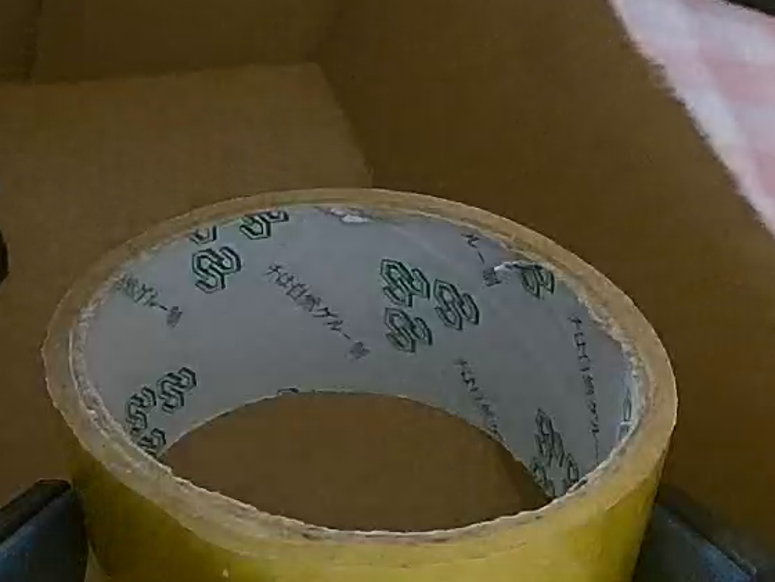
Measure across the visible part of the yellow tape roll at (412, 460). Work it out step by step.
Actual span ~ 7.2 cm
Endpoints: (94, 546), (672, 391)
Apparent span = sqrt((672 - 94)**2 + (546 - 391)**2) = 598 px
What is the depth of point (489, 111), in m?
0.254
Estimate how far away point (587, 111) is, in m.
0.222
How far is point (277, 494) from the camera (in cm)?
24.9
